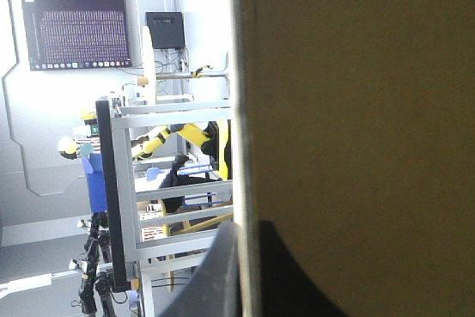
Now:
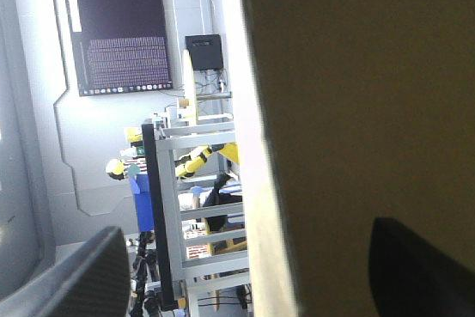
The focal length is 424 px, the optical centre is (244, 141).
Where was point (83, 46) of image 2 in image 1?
[36, 18]
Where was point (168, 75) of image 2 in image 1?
[127, 52]
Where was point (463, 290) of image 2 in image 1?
on the gripper
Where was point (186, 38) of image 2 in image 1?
[147, 14]
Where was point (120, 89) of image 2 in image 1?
[75, 65]
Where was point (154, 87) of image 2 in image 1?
[111, 64]
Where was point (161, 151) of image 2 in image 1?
[116, 130]
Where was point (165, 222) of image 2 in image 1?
[119, 203]
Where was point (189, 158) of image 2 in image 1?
[147, 138]
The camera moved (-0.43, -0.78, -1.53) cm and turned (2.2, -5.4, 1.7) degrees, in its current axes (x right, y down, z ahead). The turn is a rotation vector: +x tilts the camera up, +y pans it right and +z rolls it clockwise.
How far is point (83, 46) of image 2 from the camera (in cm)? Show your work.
Same point in image 1: (36, 18)
Lens distortion: small
Without the rotation = (36, 18) rotated by (-2.2, 5.4, -1.7) degrees = (82, 45)
Shift in x = 82 - 83 = -1 px, too small to triangulate
Depth by eye ~ 435.9 cm
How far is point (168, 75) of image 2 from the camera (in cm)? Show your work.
Same point in image 1: (127, 52)
Lens distortion: small
Without the rotation = (127, 52) rotated by (-2.2, 5.4, -1.7) degrees = (167, 73)
Shift in y = 73 - 75 = -2 px, too small to triangulate
Depth by eye ~ 462.3 cm
